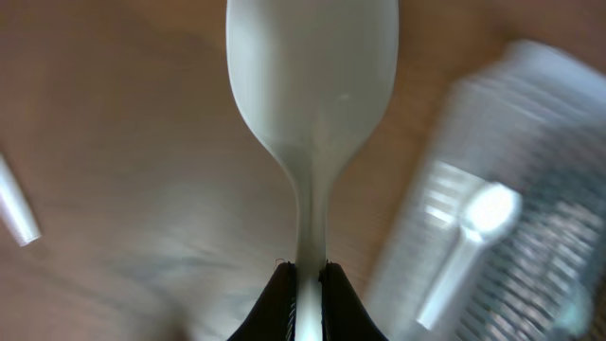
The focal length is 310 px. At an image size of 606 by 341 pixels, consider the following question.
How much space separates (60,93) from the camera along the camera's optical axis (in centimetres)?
26.1

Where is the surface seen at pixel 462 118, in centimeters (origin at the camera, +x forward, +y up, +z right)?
(31.5, 5.4, 16.2)

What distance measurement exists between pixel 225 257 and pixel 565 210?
374 millimetres

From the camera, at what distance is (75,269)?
27.6 centimetres

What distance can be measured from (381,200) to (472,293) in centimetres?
14.3

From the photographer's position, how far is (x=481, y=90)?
1.032 feet

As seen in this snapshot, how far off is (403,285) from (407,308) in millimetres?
26

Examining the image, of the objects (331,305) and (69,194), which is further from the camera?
(69,194)

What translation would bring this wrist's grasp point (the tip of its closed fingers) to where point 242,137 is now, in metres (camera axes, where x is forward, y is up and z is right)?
(0.191, 0.065, -0.057)

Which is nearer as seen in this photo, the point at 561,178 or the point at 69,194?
the point at 69,194

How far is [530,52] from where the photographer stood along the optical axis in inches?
12.57

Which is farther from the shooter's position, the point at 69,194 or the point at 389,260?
the point at 389,260

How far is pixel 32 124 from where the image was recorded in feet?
0.854

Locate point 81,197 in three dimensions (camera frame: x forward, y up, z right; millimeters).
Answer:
(271, -23, -199)

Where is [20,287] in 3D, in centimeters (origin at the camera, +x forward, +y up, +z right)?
(27.1, -10.3, -25.3)

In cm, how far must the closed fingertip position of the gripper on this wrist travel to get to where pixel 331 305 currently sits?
3.0

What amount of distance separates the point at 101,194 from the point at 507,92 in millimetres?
410

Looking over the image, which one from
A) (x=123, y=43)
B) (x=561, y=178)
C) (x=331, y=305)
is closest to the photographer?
(x=331, y=305)

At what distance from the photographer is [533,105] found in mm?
323

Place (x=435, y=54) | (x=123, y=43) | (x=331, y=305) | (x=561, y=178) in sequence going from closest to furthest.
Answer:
(x=331, y=305) < (x=123, y=43) < (x=435, y=54) < (x=561, y=178)

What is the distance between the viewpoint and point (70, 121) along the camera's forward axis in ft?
0.867

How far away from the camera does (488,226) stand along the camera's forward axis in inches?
12.94

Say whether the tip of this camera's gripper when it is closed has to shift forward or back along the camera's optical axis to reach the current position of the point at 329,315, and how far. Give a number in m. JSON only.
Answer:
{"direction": "back", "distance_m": 0.031}

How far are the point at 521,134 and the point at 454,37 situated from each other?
12.5cm

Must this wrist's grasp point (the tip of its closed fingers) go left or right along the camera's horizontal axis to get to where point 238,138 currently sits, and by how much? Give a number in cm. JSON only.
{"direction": "left", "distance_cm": 6.1}

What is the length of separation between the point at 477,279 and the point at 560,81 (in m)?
0.230

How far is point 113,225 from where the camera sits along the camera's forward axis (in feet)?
0.909
